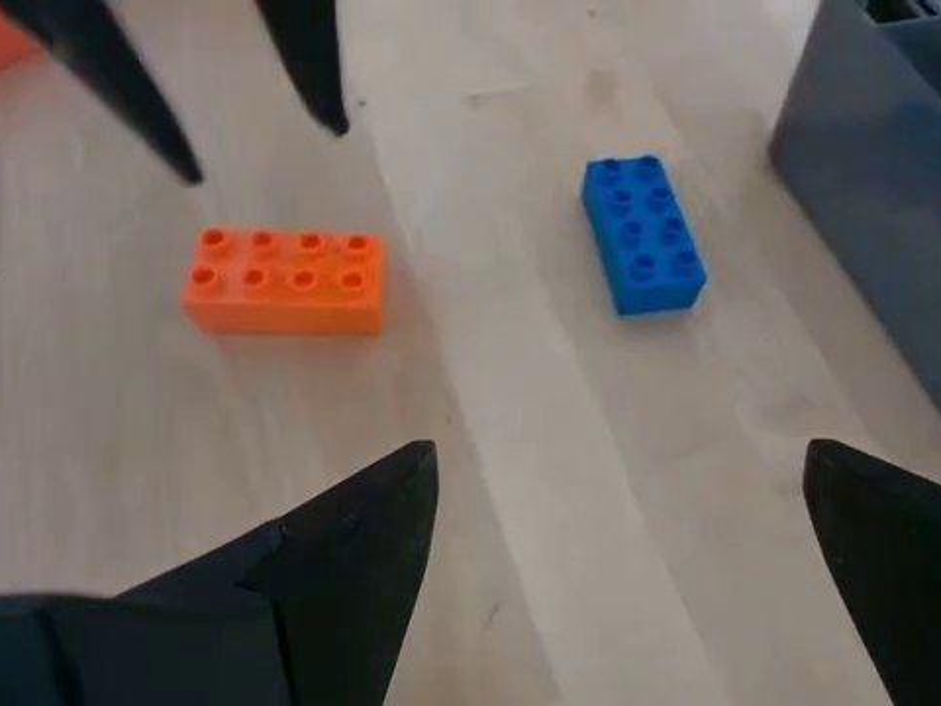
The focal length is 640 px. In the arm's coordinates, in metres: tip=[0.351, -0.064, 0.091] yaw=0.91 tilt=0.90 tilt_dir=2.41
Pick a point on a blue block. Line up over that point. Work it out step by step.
Blue block: pixel (643, 234)
Going straight down, the gripper lands at: (562, 586)
Offset right in the image ≈ 0.029 m
Offset up in the image ≈ 0.123 m
Image right, in the arm's axes = (cos(yaw), sin(yaw)) = (cos(0.91), sin(0.91)) = (0.614, 0.790)
Image up, in the arm's axes = (-sin(yaw), cos(yaw)) = (-0.790, 0.614)
Move = offset right × image right + offset up × image up = 0.029 × (0.614, 0.790) + 0.123 × (-0.790, 0.614) = (-0.079, 0.098) m
Target = tip + move = (0.351, -0.064) + (-0.079, 0.098) = (0.272, 0.034) m
Distance to move = √((-0.079)² + 0.098²) = 0.126 m
Lined up to begin with (within 0.02 m)? 0.126 ≥ 0.02, so no
